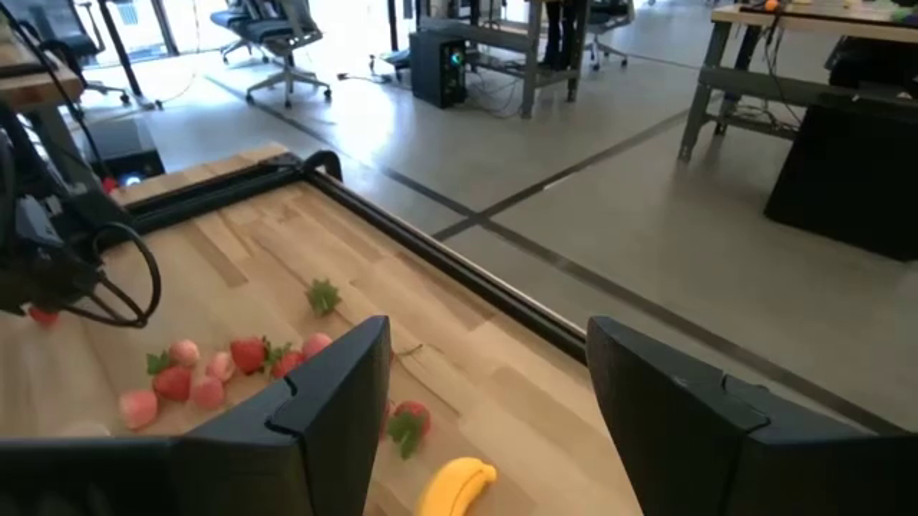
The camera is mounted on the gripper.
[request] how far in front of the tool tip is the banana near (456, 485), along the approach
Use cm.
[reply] 16.1 centimeters
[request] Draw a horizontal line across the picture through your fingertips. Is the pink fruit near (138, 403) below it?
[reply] yes
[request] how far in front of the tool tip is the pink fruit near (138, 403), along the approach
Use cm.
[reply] 23.1 centimeters
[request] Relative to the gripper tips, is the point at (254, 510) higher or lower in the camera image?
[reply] lower
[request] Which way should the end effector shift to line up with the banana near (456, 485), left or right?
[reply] left
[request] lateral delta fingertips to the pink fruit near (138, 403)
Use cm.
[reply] 28.5 centimeters left
